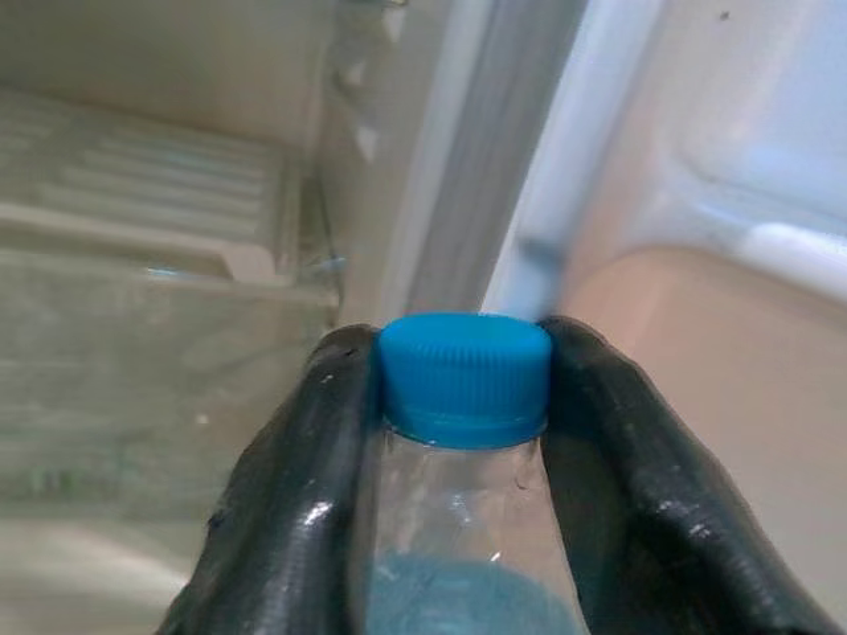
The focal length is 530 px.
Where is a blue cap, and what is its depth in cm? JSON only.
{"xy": [466, 373], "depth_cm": 8.3}
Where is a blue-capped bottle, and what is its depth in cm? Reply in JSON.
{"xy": [454, 503], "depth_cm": 9.6}
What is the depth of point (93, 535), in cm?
38.5
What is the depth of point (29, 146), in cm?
31.8
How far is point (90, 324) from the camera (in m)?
0.330
